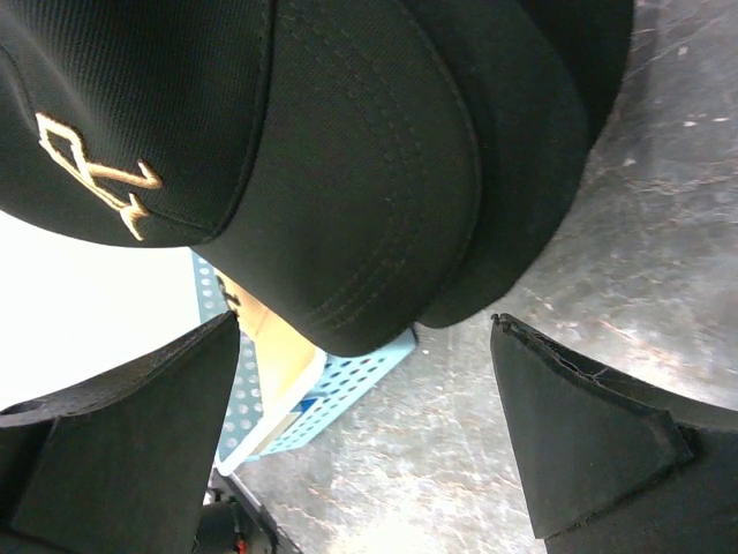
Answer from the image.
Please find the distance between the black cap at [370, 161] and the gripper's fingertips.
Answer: ~0.054 m
